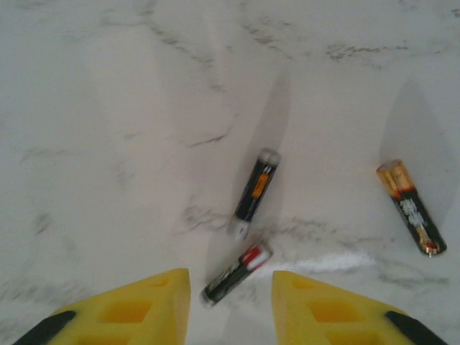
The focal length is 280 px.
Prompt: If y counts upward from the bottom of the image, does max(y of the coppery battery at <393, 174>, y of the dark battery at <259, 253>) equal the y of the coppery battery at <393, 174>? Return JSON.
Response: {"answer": "yes"}

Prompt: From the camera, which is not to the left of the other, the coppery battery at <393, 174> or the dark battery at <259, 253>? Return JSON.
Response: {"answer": "the coppery battery"}

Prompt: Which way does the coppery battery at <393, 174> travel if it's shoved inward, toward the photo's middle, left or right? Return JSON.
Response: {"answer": "left"}

